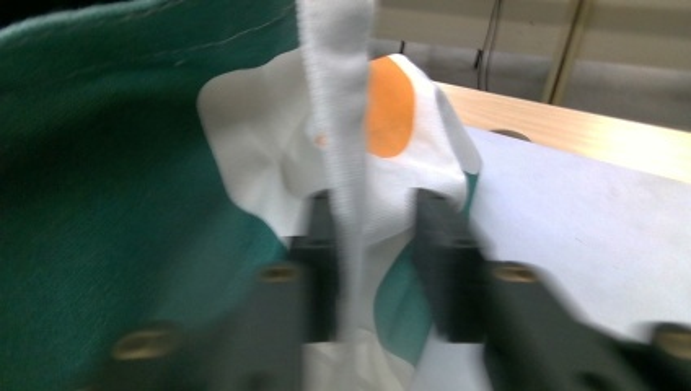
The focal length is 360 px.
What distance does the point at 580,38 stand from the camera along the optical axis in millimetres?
1225

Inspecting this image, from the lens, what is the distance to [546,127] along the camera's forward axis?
339 millimetres

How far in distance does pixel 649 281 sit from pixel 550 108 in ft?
0.71

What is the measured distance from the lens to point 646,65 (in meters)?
1.18

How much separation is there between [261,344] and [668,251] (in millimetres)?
257

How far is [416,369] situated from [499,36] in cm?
147.0

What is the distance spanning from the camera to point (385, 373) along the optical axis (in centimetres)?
16.9

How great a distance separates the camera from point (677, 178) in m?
0.27

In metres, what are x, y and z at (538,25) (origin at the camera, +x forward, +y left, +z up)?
(1.262, -0.696, 0.610)

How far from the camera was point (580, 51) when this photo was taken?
125.2 cm

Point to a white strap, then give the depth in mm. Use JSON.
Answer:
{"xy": [339, 98], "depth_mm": 95}

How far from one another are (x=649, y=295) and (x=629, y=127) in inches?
7.91

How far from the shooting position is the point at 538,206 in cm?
24.7

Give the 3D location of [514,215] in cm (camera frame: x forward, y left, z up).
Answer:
(24.4, -11.7, -1.4)

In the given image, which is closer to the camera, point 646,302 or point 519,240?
point 646,302

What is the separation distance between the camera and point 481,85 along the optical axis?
1570 millimetres

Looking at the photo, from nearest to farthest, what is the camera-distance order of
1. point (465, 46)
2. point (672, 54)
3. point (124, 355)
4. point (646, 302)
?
point (124, 355), point (646, 302), point (672, 54), point (465, 46)

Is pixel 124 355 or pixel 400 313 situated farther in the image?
pixel 400 313
